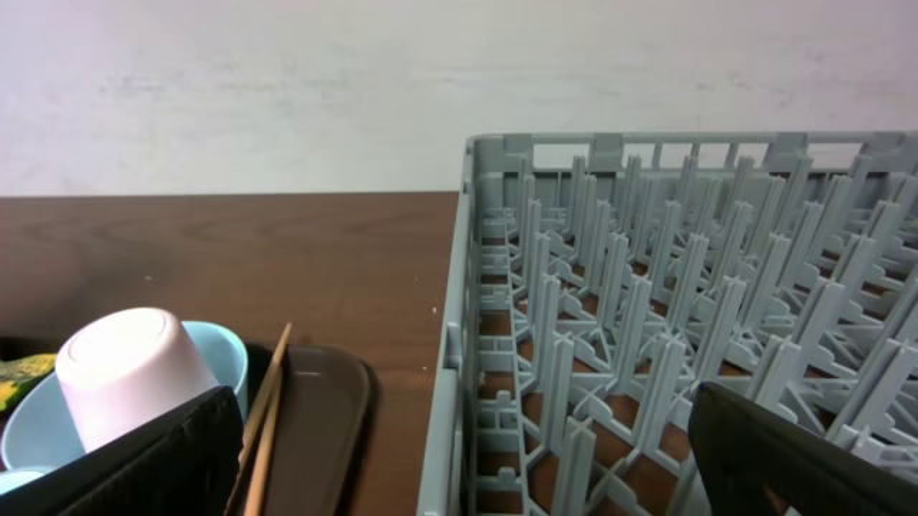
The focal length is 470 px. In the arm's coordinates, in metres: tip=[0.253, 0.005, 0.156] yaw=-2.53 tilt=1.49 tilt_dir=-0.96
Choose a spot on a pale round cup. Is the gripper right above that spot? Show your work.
Pale round cup: pixel (132, 370)
Spot straight below the gripper: below the image
Offset right in the image ≈ -0.162 m
Offset up in the image ≈ 0.104 m
Image right, in the arm's axes = (cos(yaw), sin(yaw)) = (cos(-2.53), sin(-2.53)) = (-0.819, -0.574)
Image up, in the arm's axes = (-sin(yaw), cos(yaw)) = (0.574, -0.819)
Move = offset right × image right + offset up × image up = -0.162 × (-0.819, -0.574) + 0.104 × (0.574, -0.819) = (0.192, 0.008) m
Target = tip + move = (0.253, 0.005) + (0.192, 0.008) = (0.445, 0.013) m
Length of the move = √(0.192² + 0.008²) = 0.192 m
Lined up (within 0.02 m)? 0.192 ≥ 0.02, so no
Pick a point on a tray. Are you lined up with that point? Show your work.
Tray: pixel (743, 265)
Spot straight below the gripper: below the image
Offset right in the image ≈ 0.241 m
Offset up in the image ≈ 0.277 m
Image right, in the arm's axes = (cos(yaw), sin(yaw)) = (cos(-2.53), sin(-2.53)) = (-0.819, -0.574)
Image up, in the arm's axes = (-sin(yaw), cos(yaw)) = (0.574, -0.819)
Move = offset right × image right + offset up × image up = 0.241 × (-0.819, -0.574) + 0.277 × (0.574, -0.819) = (-0.038, -0.365) m
Target = tip + move = (0.253, 0.005) + (-0.038, -0.365) = (0.215, -0.360) m
Length of the move = √((-0.038)² + (-0.365)²) = 0.367 m
Lined up (within 0.02 m)? 0.367 ≥ 0.02, so no
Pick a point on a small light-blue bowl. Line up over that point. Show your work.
Small light-blue bowl: pixel (39, 443)
Spot straight below the gripper: below the image
Offset right in the image ≈ -0.234 m
Offset up in the image ≈ 0.104 m
Image right, in the arm's axes = (cos(yaw), sin(yaw)) = (cos(-2.53), sin(-2.53)) = (-0.819, -0.574)
Image up, in the arm's axes = (-sin(yaw), cos(yaw)) = (0.574, -0.819)
Move = offset right × image right + offset up × image up = -0.234 × (-0.819, -0.574) + 0.104 × (0.574, -0.819) = (0.251, 0.049) m
Target = tip + move = (0.253, 0.005) + (0.251, 0.049) = (0.504, 0.054) m
Length of the move = √(0.251² + 0.049²) = 0.256 m
Lined up before the move (within 0.02 m)? 0.256 ≥ 0.02, so no
